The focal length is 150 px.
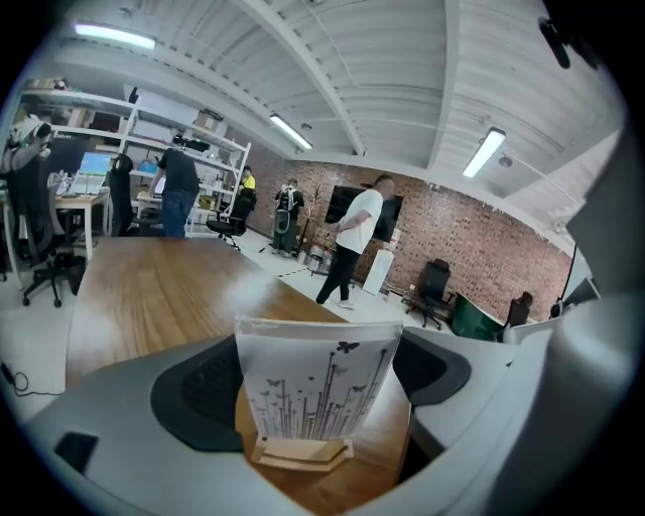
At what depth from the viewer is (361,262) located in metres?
3.255

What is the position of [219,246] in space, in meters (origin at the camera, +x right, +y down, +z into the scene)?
(-0.488, -0.040, 0.666)

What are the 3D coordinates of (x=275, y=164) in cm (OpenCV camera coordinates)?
(-138.3, -283.9, 431.7)

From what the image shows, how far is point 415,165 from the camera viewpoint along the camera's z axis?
2615 millimetres

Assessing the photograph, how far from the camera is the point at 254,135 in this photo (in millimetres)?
2892

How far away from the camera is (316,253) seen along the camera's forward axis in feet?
10.392

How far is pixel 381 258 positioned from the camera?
8.912ft

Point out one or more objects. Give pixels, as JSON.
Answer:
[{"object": "butterfly card", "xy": [313, 398]}]

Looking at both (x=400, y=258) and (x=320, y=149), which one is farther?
(x=320, y=149)

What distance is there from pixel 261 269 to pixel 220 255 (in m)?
0.193

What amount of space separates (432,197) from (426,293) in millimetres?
1896

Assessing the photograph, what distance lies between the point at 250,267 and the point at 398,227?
301.4 centimetres

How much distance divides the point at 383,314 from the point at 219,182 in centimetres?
346.1

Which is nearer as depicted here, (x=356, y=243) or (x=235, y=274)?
(x=235, y=274)

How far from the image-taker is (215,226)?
6.477 ft

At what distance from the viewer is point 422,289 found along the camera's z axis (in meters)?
2.329

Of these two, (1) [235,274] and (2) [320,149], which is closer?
(1) [235,274]

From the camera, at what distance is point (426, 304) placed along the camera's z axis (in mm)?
2361
